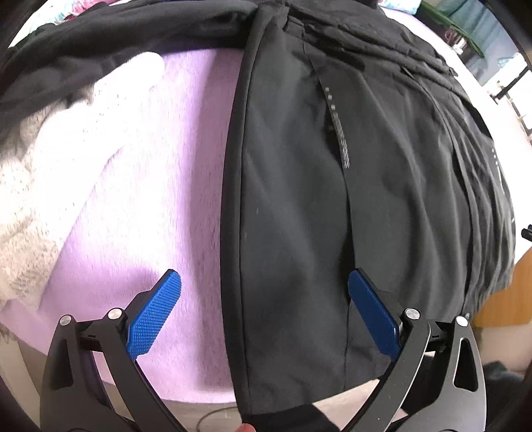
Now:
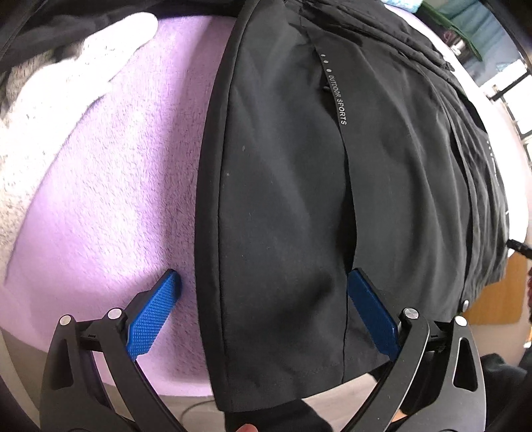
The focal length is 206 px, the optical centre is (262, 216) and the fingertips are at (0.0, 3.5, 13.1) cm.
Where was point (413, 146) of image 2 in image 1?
[413, 181]
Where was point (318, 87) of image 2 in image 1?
[323, 127]
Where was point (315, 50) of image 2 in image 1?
[319, 82]
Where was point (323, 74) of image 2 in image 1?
[327, 112]
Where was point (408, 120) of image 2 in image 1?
[409, 148]
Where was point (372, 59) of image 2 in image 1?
[375, 86]
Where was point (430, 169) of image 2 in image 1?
[429, 196]
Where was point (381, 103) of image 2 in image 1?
[383, 138]
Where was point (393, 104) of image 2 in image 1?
[395, 137]
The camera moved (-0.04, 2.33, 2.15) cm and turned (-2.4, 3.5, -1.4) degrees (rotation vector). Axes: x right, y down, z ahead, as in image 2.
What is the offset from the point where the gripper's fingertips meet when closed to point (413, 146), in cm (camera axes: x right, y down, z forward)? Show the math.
Same point in image 1: (413, 181)
Lens distortion: too large to triangulate
Depth by eye ~ 13.6 cm
Right of the camera ~ 13.1 cm
Down from the camera ~ -6.0 cm
Offset = (right, down, depth) - fingertips = (13.1, -6.0, 13.6) - (0.0, 3.5, 13.1) = (13.1, -9.5, 0.5) cm
If I closed now, would that point be between the fingertips? no
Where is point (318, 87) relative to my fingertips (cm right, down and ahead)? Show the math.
Same point in image 1: (323, 127)
Lens distortion: too large to triangulate
Depth by eye ~ 13.8 cm
Right of the camera ~ 4.5 cm
Down from the camera ~ -10.3 cm
Offset = (right, down, depth) - fingertips = (4.5, -10.3, 13.8) - (0.0, 3.5, 13.1) = (4.5, -13.8, 0.7) cm
If I closed now, would that point be between the fingertips? no
